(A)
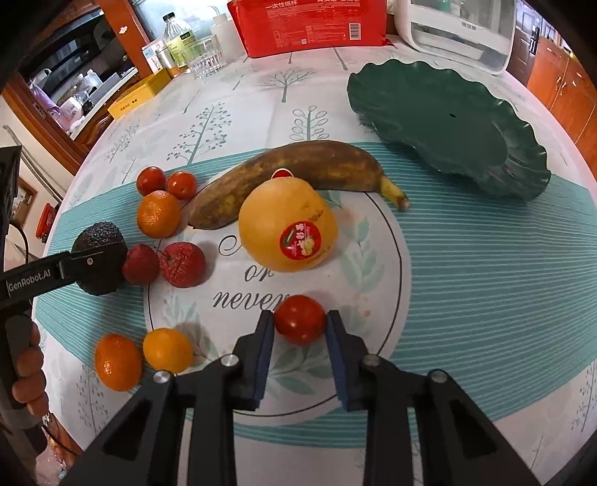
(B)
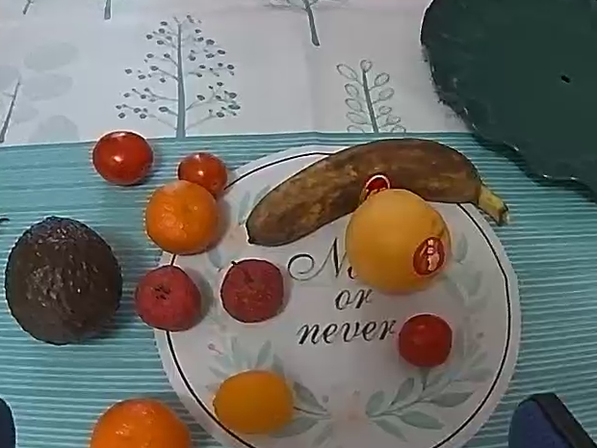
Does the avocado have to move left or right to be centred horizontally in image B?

Right.

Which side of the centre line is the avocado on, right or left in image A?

Left.

